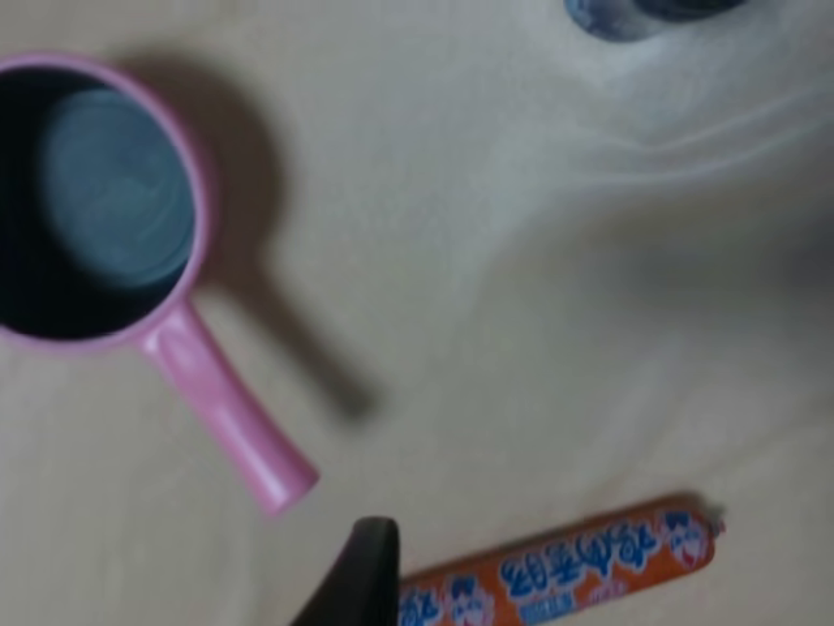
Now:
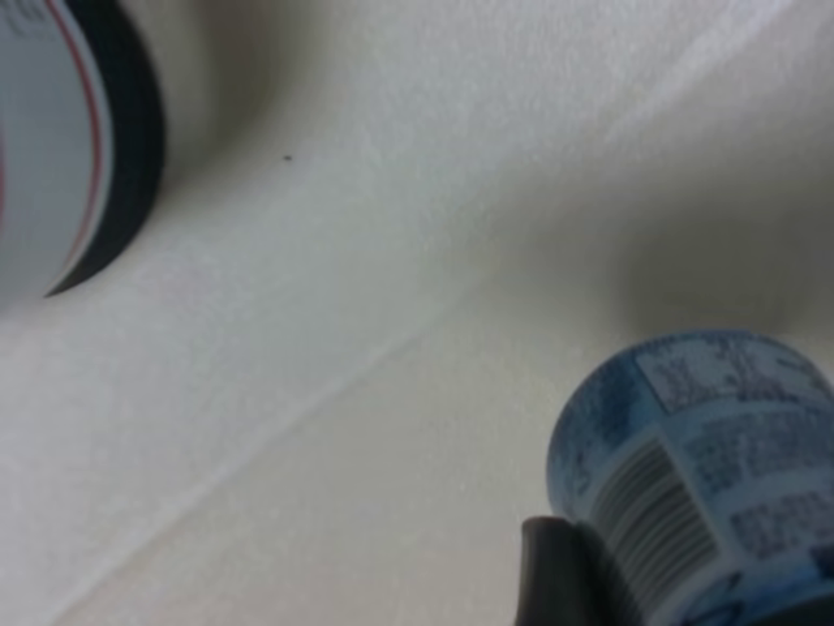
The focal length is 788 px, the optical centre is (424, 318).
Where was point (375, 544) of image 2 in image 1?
[460, 40]
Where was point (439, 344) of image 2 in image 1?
out of view
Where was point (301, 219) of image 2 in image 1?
out of view
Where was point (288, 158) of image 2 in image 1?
out of view
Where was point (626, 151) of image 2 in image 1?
out of view
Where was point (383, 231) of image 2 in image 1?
out of view
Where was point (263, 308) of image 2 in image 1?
out of view
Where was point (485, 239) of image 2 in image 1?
out of view
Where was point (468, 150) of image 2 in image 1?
out of view
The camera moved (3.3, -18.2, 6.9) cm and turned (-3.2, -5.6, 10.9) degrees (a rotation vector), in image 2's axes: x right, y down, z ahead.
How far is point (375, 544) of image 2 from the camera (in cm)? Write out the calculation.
Same point in image 1: (460, 40)
Lens distortion: small
Corrected for the turn = (460, 40) rotated by (3.2, 5.6, -10.9) degrees = (480, -21)
Shift in y = -21 - 544 = -565 px
Pixels from centre = -21 - 318 = -339 px
Depth = (focal length × move down - pixels from centre × move ahead) / shift = (788 × (-18.2) - (-339) × 6.9) / (-565) = (-14341.6 - (-2339.1)) / (-565) = -12002.5 / (-565) = 21.2 cm
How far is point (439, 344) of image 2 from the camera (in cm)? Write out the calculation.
Same point in image 1: out of view, so can't triangulate
Depth ≈ 19.9 cm
